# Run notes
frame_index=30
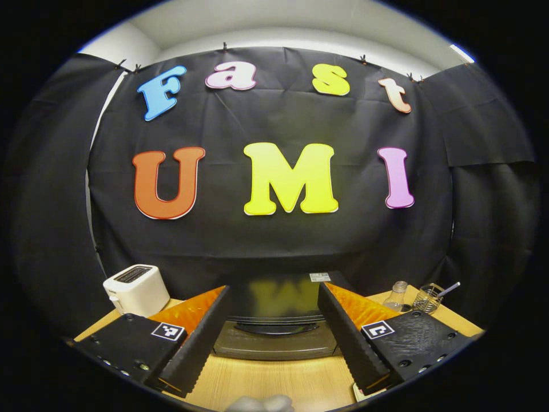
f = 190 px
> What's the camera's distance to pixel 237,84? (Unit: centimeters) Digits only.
57
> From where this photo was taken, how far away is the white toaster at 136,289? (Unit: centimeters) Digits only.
33
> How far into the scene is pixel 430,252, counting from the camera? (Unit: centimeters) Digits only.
61
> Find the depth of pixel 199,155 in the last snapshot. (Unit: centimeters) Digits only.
57
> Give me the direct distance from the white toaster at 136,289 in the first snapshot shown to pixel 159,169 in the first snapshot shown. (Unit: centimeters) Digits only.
46
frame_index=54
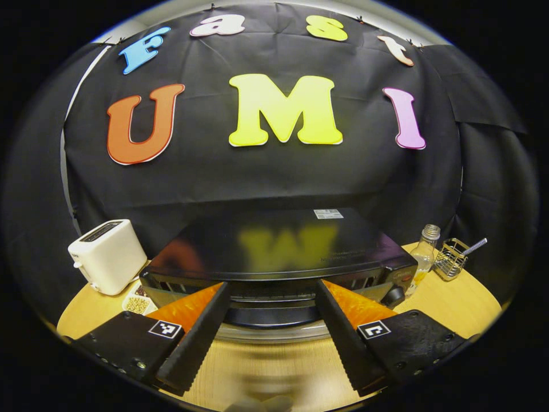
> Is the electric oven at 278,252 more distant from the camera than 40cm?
No
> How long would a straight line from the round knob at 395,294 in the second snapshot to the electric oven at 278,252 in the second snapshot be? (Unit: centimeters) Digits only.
15
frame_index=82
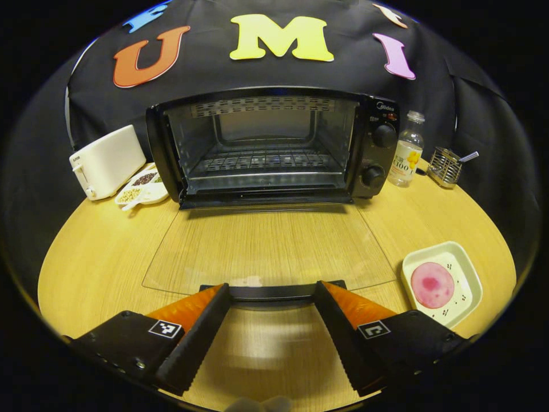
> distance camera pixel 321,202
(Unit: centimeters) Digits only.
25
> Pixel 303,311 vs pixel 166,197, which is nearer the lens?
pixel 303,311
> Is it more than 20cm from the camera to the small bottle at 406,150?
Yes
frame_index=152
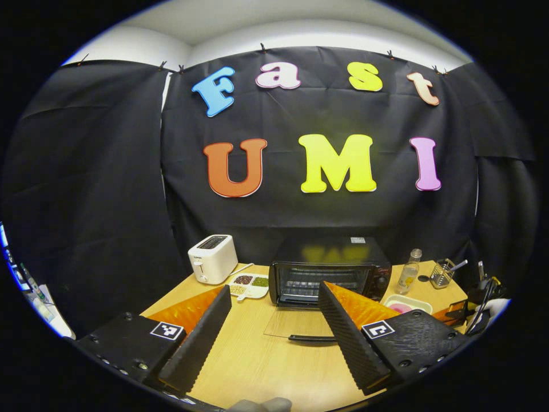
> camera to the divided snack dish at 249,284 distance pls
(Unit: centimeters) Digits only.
58
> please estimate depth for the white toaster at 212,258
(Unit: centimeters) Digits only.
57
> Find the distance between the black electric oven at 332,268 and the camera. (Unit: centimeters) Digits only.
40
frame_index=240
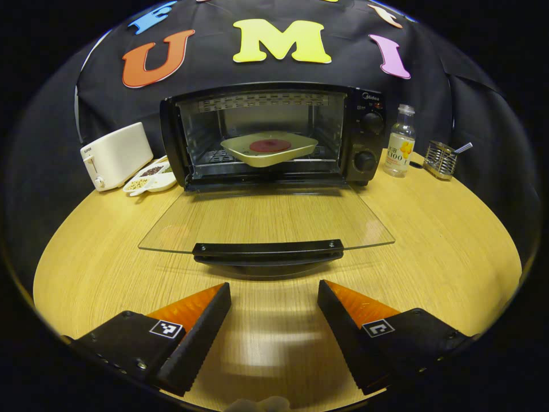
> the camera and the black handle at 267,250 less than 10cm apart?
No
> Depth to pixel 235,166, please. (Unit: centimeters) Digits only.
27
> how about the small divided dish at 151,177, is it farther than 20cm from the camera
Yes
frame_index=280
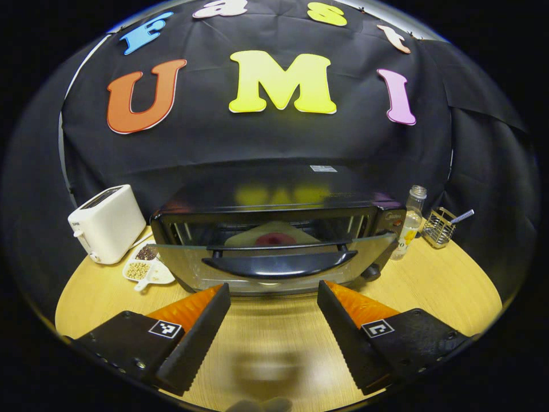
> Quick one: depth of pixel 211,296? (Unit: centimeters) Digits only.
11
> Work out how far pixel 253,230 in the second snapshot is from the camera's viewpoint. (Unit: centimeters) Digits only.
25
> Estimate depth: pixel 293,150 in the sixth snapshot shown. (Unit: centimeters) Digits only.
50
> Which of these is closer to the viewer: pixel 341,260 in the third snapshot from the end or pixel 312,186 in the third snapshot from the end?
pixel 341,260 in the third snapshot from the end
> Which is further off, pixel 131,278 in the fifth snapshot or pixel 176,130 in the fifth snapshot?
pixel 176,130 in the fifth snapshot
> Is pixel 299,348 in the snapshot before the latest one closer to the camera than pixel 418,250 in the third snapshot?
Yes
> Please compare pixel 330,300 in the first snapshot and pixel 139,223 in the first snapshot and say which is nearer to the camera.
pixel 330,300 in the first snapshot
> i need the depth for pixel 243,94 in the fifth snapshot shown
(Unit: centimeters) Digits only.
19
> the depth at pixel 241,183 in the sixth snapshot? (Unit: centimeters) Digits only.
26
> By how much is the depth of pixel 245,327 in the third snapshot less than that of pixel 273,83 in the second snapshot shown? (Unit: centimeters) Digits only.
28
